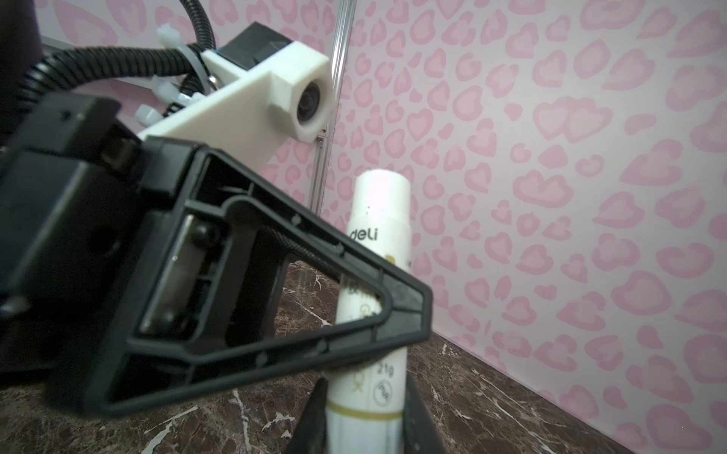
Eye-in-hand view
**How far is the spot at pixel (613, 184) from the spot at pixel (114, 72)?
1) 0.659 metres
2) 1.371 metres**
1) 0.659 metres

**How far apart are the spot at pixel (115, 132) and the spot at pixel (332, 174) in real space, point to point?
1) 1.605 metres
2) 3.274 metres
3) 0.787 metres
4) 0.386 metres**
3) 0.787 metres

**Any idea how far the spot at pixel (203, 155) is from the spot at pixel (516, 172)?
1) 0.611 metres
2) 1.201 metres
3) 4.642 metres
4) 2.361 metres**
1) 0.611 metres

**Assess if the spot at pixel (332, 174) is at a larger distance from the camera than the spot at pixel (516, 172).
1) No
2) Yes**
2) Yes

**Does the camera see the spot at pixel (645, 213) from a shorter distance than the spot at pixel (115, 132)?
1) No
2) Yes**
1) No

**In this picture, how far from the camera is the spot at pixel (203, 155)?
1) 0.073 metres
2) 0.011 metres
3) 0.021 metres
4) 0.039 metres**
1) 0.073 metres

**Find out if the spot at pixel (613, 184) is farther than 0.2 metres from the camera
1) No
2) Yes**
2) Yes

